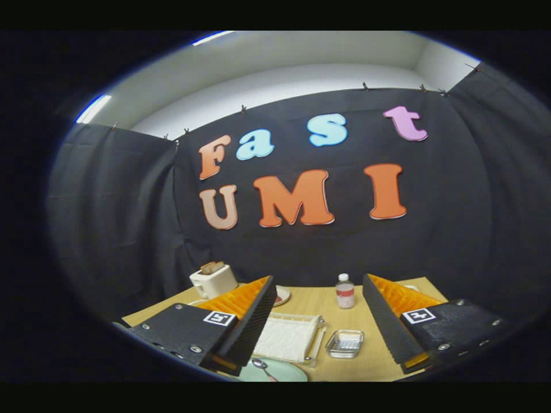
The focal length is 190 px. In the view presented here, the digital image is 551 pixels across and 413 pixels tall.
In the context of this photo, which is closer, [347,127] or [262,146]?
[347,127]

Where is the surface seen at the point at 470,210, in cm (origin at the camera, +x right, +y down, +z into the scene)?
(83.4, 0.6, 48.2)

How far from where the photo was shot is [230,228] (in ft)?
3.160

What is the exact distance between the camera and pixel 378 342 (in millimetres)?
329

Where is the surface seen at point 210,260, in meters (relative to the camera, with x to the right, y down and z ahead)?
(-0.401, 0.361, 1.045)

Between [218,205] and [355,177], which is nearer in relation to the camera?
[355,177]

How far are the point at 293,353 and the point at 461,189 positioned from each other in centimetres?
95.2

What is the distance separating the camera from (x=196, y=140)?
1088 mm

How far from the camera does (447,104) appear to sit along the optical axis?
482 mm

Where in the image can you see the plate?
[285, 374]

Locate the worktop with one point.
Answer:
(383,353)

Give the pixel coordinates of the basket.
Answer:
(345,343)

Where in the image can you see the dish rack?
(289,337)

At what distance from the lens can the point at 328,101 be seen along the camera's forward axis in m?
0.747

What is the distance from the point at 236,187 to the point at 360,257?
694 millimetres

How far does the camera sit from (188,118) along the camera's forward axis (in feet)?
4.756

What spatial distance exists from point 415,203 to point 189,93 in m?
2.332

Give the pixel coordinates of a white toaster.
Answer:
(213, 281)

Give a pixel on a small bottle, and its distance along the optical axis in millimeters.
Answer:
(345, 291), 502 millimeters

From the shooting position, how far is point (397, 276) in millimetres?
627

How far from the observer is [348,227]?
0.714 meters

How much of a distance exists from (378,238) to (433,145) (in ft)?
1.777
